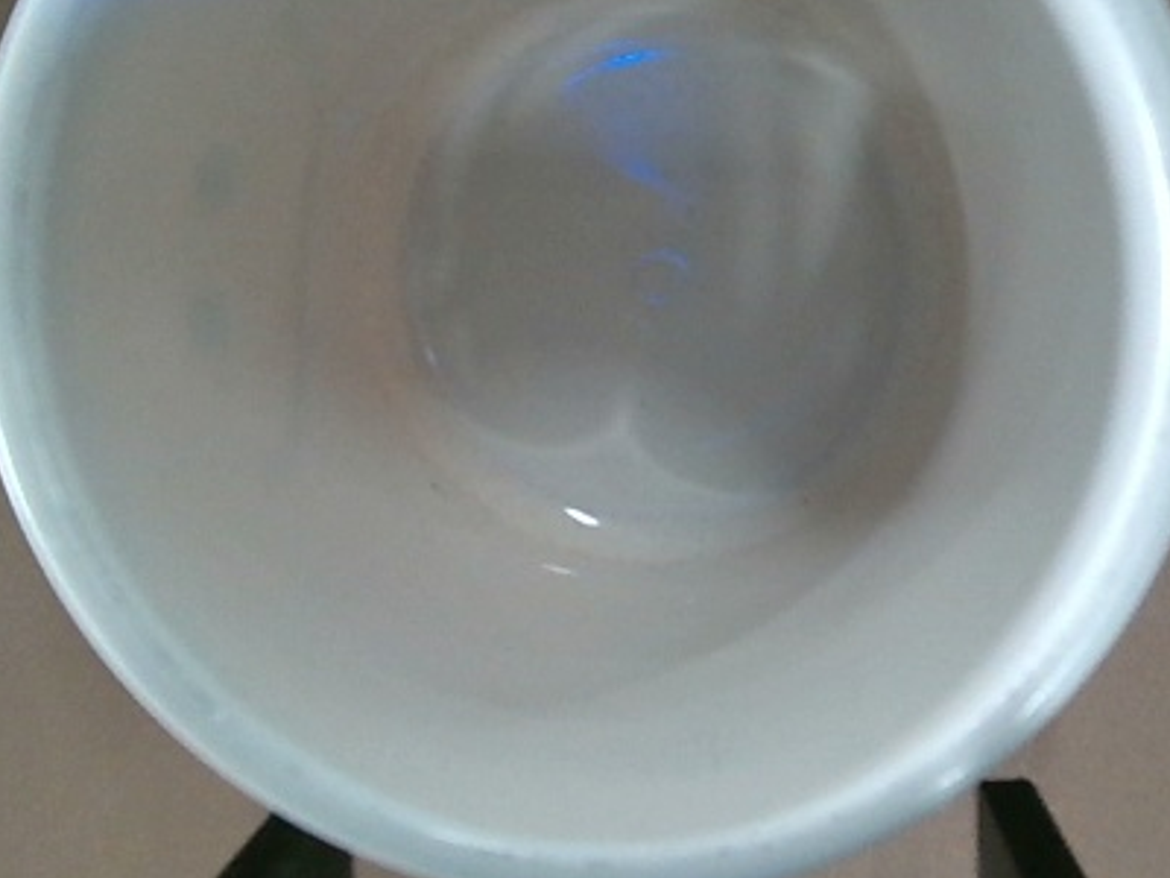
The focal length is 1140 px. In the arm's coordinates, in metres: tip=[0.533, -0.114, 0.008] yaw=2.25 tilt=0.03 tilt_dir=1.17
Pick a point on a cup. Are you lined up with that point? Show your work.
Cup: pixel (601, 229)
Spot straight below the gripper: (666, 806)
Gap right in the image ~ -0.009 m
Gap up in the image ~ 0.083 m
Image right, in the arm's axes = (cos(yaw), sin(yaw)) = (cos(2.25), sin(2.25)) = (-0.628, 0.778)
Image up, in the arm's axes = (-sin(yaw), cos(yaw)) = (-0.778, -0.628)
Move = gap right * image right + gap up * image up = -0.009 * (-0.628, 0.778) + 0.083 * (-0.778, -0.628) = (-0.059, -0.059) m
New position = tip + move = (0.533, -0.114) + (-0.059, -0.059) = (0.474, -0.173) m
Length of the move = sqrt((-0.059)**2 + (-0.059)**2) = 0.083 m
Lined up (within 0.02 m)? 0.083 >= 0.02, so no
